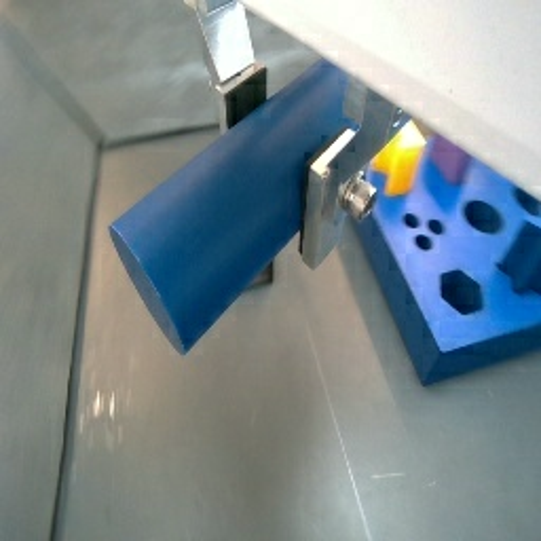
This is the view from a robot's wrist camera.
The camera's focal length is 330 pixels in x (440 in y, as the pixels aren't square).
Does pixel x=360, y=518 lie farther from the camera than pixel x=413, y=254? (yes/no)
No
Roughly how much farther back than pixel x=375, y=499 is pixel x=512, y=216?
Around 94 mm
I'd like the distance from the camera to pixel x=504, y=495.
Around 277 mm
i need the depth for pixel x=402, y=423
Around 309 mm
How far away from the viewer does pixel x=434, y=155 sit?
Around 419 mm
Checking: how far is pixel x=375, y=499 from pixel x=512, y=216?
Around 285 mm
